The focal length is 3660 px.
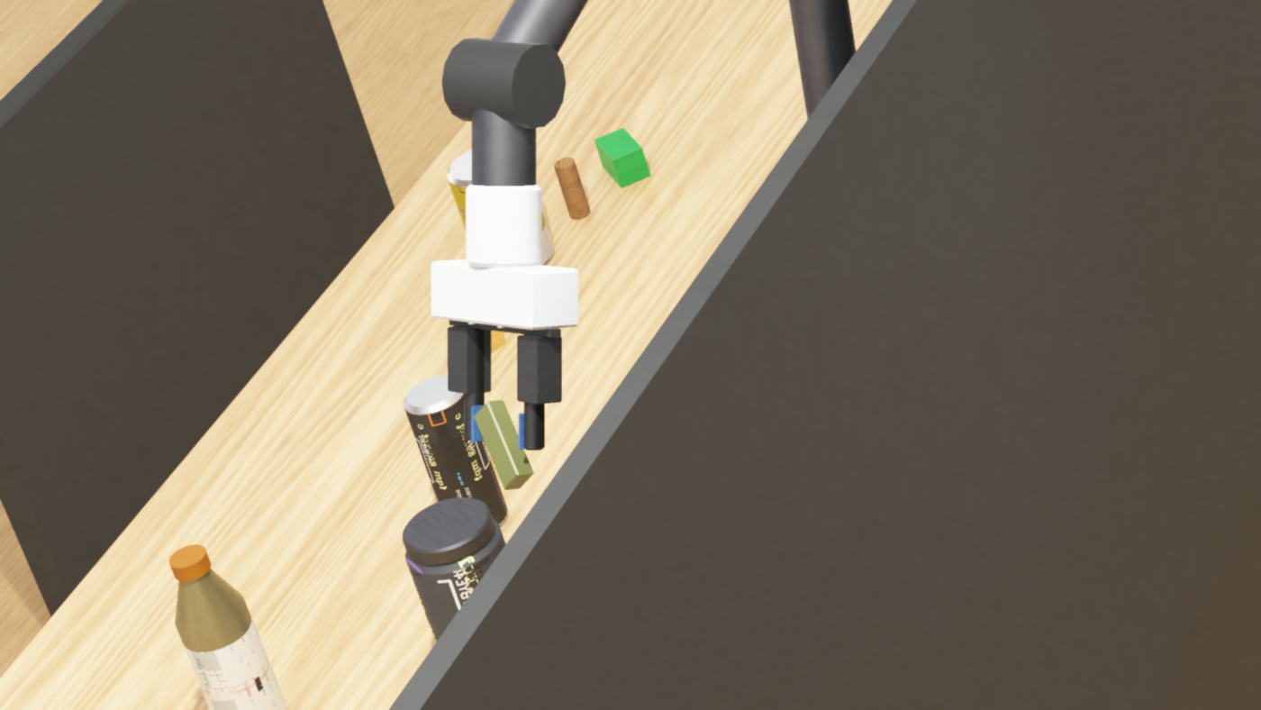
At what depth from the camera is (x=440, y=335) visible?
10.988ft

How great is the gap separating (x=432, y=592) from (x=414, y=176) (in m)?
2.47

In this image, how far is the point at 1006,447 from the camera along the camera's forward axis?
2.81 meters

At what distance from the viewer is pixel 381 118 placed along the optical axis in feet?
17.77

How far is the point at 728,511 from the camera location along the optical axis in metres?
2.40

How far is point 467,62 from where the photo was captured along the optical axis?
8.177ft

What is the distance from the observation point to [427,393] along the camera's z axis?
117.94 inches

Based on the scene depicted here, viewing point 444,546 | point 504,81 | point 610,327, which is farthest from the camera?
point 610,327

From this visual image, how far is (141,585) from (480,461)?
331mm

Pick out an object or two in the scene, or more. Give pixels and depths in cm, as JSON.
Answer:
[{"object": "block", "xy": [503, 444], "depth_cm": 251.8}, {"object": "cylinder", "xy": [572, 188], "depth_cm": 344.8}]

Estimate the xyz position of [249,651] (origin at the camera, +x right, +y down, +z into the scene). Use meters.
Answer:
(-0.294, 0.229, 2.824)

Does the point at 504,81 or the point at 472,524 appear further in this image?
the point at 472,524

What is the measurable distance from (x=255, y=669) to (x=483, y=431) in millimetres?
399

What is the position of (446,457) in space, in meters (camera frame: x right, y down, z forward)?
(-0.151, 0.084, 2.998)

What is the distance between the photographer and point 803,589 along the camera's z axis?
2.50 m

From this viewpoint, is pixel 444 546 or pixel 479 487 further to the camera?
pixel 479 487

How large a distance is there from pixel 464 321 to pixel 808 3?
40.4 centimetres

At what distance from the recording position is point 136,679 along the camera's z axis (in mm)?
3001
